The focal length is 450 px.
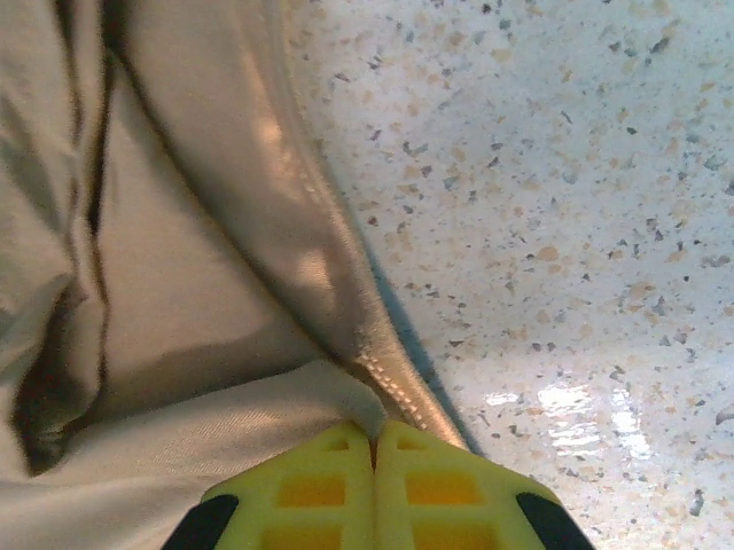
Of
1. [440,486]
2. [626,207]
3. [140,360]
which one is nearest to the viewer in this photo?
[440,486]

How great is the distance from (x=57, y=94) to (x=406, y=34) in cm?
7.8

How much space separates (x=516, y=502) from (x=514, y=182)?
6.4cm

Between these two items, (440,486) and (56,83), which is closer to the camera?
(440,486)

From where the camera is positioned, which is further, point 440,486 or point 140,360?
point 140,360

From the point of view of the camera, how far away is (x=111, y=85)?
0.329 feet

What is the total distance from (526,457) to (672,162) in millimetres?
76

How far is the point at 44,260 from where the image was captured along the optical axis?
10.9 centimetres

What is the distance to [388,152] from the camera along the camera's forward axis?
0.100m

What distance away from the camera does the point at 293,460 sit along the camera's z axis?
73 millimetres

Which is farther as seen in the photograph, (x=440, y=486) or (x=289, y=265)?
(x=289, y=265)

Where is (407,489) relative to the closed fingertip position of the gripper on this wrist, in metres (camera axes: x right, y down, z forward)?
(0.004, -0.003, -0.026)

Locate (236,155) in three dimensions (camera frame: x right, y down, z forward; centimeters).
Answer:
(-3.0, -2.8, 10.2)

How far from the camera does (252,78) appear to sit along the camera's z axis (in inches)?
3.78

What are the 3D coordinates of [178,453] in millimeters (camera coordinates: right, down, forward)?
(-45, 41, 105)

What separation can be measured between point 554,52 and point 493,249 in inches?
1.64

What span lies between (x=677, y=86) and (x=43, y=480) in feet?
0.552

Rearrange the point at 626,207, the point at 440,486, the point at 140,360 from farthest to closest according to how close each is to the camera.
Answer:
the point at 140,360
the point at 626,207
the point at 440,486

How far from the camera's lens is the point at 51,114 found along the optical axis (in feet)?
0.328

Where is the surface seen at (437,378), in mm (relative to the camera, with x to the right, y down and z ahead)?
(17, 25, 112)

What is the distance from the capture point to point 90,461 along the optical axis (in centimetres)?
10.9

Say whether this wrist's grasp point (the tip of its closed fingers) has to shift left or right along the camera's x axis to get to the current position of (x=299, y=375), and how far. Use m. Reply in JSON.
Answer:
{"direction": "left", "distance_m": 0.018}

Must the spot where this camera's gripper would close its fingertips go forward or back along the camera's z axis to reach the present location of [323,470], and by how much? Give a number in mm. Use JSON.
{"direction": "back", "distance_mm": 22}

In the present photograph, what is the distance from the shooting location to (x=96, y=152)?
103mm

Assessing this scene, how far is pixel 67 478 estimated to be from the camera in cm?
11.1

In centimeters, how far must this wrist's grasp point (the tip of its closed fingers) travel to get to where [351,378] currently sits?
1.7
